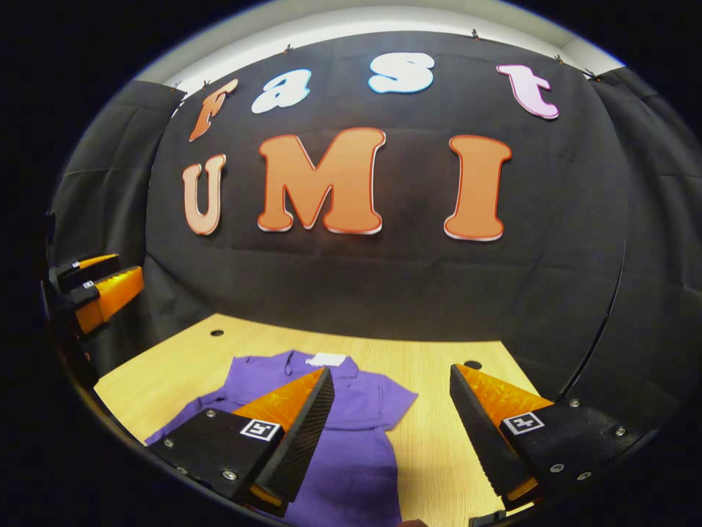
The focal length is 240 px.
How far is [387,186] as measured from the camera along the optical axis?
526 millimetres

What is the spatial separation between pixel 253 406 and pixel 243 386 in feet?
1.52

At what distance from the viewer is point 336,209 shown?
567 millimetres

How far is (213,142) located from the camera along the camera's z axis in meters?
0.59

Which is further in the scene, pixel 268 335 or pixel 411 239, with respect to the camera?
pixel 268 335

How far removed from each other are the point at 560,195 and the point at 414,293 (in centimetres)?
53.7

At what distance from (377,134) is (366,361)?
667mm

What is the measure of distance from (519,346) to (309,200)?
840 millimetres

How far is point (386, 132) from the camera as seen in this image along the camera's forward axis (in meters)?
0.48

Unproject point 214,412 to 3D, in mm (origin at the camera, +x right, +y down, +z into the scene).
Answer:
(-66, 75, 73)

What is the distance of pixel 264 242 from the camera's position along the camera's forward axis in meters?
0.66

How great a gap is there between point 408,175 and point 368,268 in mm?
290

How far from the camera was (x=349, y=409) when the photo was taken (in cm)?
39.8

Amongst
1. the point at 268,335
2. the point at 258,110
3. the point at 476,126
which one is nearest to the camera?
the point at 476,126

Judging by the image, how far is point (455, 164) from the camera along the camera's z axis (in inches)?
18.63

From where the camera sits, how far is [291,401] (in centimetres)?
10.1

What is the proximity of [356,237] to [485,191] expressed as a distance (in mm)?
349

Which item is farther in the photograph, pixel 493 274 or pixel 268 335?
pixel 268 335

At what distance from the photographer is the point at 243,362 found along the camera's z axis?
53.1 centimetres

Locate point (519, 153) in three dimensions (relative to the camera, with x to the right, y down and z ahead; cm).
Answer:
(41.2, -32.8, 42.1)

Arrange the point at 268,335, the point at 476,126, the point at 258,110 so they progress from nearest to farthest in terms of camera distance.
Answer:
the point at 476,126 < the point at 258,110 < the point at 268,335

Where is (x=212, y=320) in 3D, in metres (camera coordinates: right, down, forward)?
(-0.553, 0.245, 0.786)

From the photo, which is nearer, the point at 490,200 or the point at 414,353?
the point at 490,200
